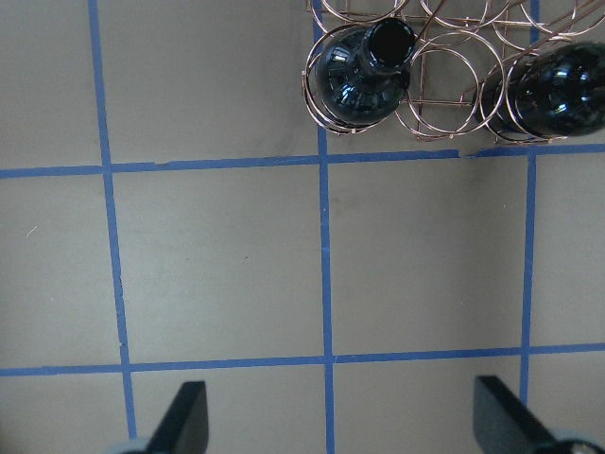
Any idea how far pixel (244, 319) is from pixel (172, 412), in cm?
40 cm
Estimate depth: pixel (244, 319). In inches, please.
20 in
